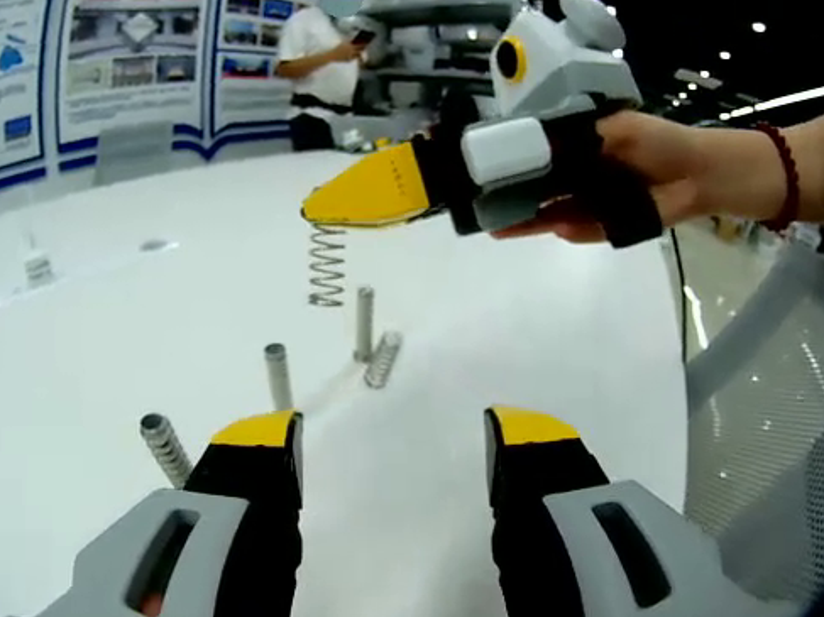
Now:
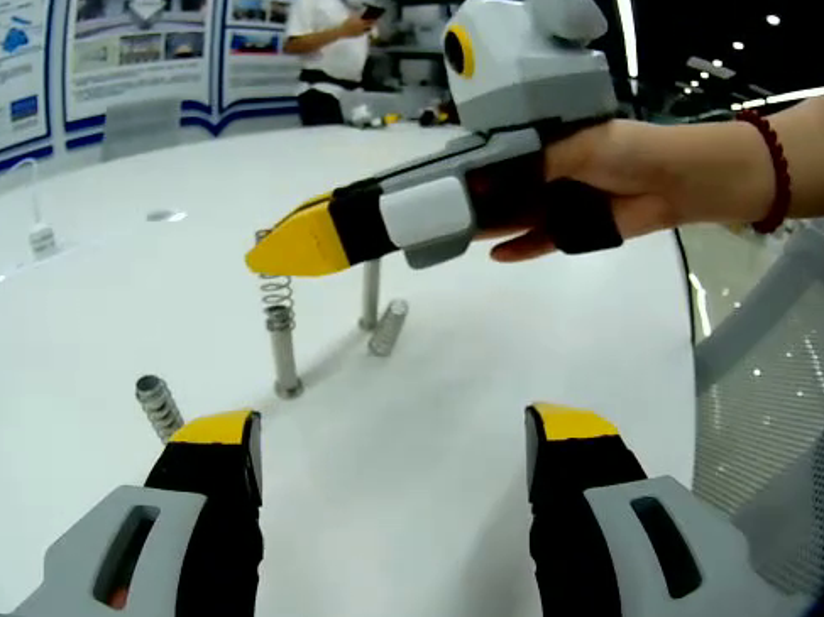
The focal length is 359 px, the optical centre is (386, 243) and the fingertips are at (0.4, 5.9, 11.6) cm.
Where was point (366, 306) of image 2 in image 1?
[360, 339]
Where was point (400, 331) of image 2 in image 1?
[394, 362]
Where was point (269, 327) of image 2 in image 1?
[266, 363]
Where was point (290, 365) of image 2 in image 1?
[287, 399]
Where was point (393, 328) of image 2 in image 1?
[387, 360]
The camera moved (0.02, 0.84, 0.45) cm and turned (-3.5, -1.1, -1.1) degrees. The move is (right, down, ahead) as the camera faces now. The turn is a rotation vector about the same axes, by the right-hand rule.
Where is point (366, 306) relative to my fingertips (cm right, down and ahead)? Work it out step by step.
In image 1: (360, 339)
Lens distortion: small
Without the rotation = (360, 339) rotated by (3.5, 1.1, 1.1) degrees = (366, 315)
Shift in y = 315 - 306 = 9 px, too small to triangulate
Depth by eye ≈ 24.9 cm
Right of the camera = (x - centre x) * depth / focal length = (366 - 386) * 24.9 / 359 = -1.4 cm
Down from the camera = (y - centre y) * depth / focal length = (306 - 243) * 24.9 / 359 = 4.4 cm
Offset = (right, down, depth) - fingertips = (-1.4, 4.4, 24.9) - (0.4, 5.9, 11.6) = (-1.8, -1.5, 13.3) cm
Would the fingertips close on that exact spot? no
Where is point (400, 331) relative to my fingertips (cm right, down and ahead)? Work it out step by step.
In image 1: (394, 362)
Lens distortion: small
Without the rotation = (394, 362) rotated by (3.5, 1.1, 1.1) degrees = (399, 338)
Shift in y = 338 - 331 = 7 px, too small to triangulate
Depth by eye ≈ 25.4 cm
Right of the camera ≈ 1.0 cm
Down from the camera ≈ 6.4 cm
Offset = (right, down, depth) - fingertips = (1.0, 6.4, 25.4) - (0.4, 5.9, 11.6) = (0.6, 0.5, 13.8) cm
Would the fingertips close on that exact spot? no
